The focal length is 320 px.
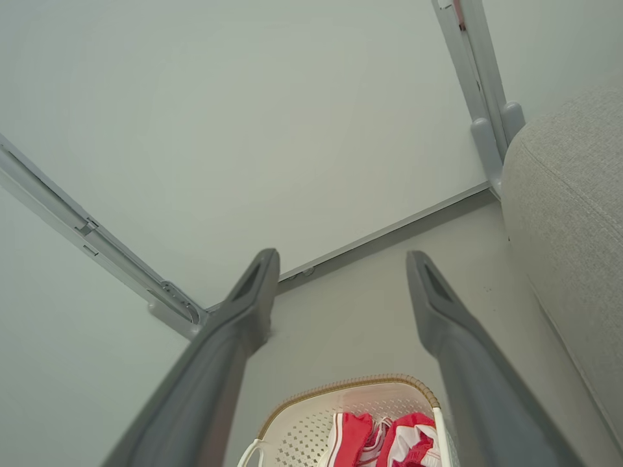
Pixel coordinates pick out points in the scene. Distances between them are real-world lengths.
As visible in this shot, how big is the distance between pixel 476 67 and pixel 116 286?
3.153ft

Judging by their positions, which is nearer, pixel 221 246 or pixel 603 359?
pixel 603 359

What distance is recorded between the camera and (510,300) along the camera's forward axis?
22.48 inches

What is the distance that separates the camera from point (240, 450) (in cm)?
68.3

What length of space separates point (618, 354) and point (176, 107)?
799 mm

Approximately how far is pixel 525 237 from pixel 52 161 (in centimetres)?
99.8

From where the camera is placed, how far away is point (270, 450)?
49.4cm

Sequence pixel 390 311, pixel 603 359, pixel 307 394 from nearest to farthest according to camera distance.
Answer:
pixel 603 359 → pixel 307 394 → pixel 390 311

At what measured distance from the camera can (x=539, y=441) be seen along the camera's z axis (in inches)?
2.00

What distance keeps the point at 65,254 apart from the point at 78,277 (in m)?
0.060

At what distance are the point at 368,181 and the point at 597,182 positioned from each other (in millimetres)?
523

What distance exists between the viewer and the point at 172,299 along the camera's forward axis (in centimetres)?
99.1

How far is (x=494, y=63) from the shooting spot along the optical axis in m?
0.599

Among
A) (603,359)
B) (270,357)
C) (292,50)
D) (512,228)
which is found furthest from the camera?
(270,357)

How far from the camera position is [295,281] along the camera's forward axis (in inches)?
40.59

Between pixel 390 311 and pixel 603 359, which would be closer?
pixel 603 359

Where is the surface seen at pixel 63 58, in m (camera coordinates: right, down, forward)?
(-0.504, -0.356, 0.654)

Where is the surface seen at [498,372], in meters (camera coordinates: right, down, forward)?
(0.039, 0.029, 0.063)

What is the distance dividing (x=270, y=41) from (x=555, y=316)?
65.4 centimetres

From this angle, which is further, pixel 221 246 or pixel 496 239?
pixel 221 246

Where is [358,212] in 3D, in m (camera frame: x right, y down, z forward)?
(0.121, -0.054, 0.815)

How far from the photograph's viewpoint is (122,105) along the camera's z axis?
703 millimetres

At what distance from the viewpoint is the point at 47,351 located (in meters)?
0.639
